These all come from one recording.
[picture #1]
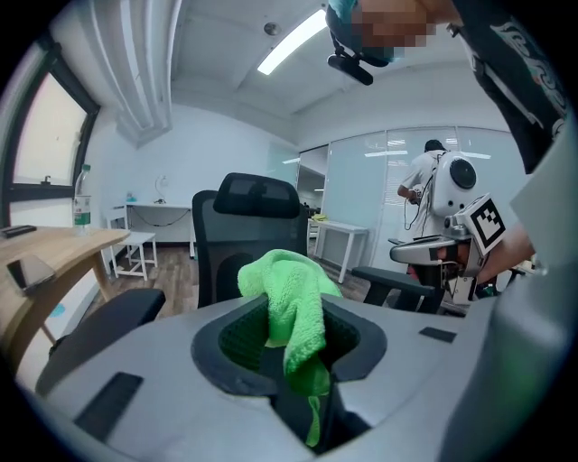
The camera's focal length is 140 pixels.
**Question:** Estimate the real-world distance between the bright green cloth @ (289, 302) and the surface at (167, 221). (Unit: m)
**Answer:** 2.64 meters

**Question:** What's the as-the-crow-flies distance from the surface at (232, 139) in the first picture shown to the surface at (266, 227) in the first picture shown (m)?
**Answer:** 2.66 meters

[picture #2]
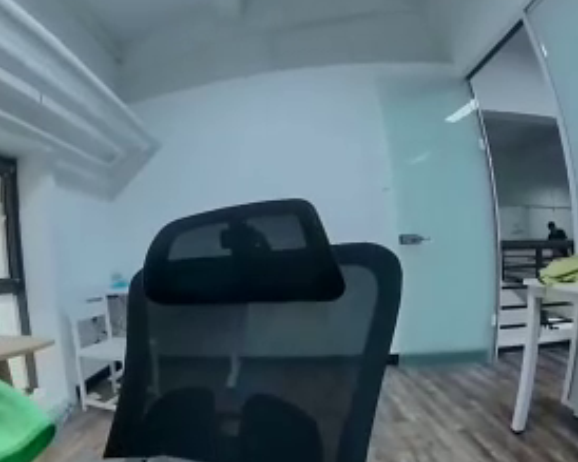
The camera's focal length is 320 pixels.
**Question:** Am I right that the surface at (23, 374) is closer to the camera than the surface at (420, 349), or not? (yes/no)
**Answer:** yes

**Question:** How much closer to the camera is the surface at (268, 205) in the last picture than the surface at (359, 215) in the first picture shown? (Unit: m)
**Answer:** 1.65 meters

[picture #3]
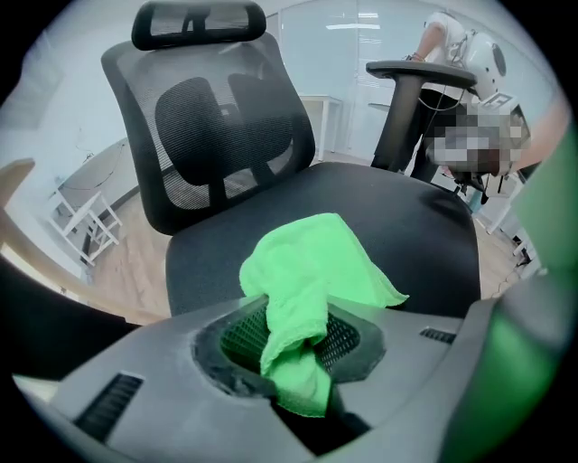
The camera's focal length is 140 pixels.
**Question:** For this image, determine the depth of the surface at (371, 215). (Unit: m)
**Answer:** 0.20 meters

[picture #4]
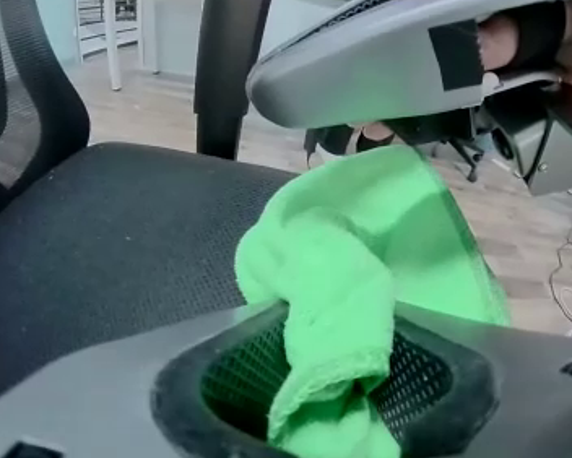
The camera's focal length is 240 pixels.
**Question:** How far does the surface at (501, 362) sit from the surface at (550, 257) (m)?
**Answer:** 1.73 meters

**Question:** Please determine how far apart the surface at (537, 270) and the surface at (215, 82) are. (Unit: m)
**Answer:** 1.60 meters

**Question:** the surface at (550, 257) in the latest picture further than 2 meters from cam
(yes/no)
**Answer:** no

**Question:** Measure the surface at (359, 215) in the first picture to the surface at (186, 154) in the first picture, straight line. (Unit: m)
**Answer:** 3.19 meters

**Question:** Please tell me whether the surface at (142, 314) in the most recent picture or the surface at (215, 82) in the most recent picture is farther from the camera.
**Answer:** the surface at (215, 82) in the most recent picture

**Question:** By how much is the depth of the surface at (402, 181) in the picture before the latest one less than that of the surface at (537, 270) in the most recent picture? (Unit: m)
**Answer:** 0.67 meters

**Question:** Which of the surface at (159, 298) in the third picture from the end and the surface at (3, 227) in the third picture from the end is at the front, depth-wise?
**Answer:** the surface at (159, 298) in the third picture from the end

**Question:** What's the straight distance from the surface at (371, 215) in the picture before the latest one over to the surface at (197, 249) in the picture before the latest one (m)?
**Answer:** 0.28 meters

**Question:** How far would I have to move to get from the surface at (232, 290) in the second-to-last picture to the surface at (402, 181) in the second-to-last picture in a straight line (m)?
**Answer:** 0.38 meters

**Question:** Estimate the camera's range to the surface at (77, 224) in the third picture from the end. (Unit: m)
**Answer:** 2.12 meters

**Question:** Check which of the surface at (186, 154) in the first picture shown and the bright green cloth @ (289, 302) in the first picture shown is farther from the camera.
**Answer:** the surface at (186, 154) in the first picture shown

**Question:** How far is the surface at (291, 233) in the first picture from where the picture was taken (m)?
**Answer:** 0.63 meters

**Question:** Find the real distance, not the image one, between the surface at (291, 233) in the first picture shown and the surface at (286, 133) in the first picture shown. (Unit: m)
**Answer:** 3.43 meters

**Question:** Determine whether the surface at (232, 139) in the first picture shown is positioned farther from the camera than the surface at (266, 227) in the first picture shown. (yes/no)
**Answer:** yes

